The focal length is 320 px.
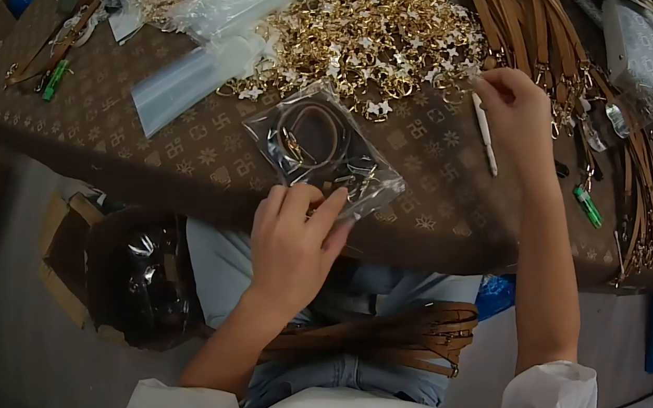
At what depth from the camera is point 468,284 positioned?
1.690 ft

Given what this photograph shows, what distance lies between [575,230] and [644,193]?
0.624 feet

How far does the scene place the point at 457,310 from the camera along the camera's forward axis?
48.2 centimetres

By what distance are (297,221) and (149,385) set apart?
22.4 centimetres

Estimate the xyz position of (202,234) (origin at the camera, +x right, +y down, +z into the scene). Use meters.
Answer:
(-0.217, 0.054, 0.529)

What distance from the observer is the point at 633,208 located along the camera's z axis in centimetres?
34.5

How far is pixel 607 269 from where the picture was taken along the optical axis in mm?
344

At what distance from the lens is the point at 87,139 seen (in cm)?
34.0

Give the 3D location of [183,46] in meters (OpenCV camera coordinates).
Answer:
(-0.212, -0.220, 0.387)

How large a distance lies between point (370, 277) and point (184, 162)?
0.50 meters

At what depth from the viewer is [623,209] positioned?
357 millimetres

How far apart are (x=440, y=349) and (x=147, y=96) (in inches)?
22.65

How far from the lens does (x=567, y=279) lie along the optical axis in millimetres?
247

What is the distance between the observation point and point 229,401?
0.27m

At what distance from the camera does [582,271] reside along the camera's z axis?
34.5 cm

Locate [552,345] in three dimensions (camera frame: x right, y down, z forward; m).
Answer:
(0.233, 0.158, 0.252)

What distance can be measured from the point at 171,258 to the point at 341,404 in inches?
19.80
